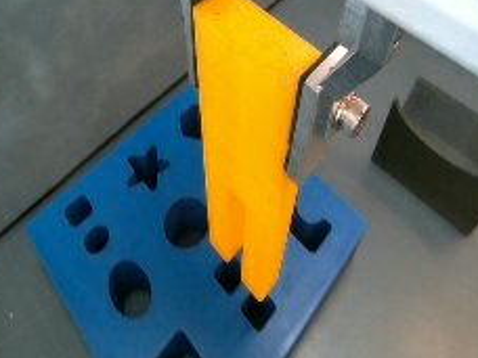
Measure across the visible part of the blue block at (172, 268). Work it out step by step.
Actual size ≈ 23.7 cm
Opposite edges: (63, 191), (288, 351)
Size in the image = sqrt((288 - 63)^2 + (351 - 191)^2) = 276 px
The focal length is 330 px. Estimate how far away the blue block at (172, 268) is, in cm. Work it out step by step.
Distance = focal length * actual size / size in the image = 330 * 23.7 / 276 = 28.3 cm
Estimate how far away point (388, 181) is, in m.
0.384
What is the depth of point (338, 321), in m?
0.310
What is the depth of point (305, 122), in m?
0.115
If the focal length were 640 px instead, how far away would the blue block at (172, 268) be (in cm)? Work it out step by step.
Distance = focal length * actual size / size in the image = 640 * 23.7 / 276 = 55.0 cm
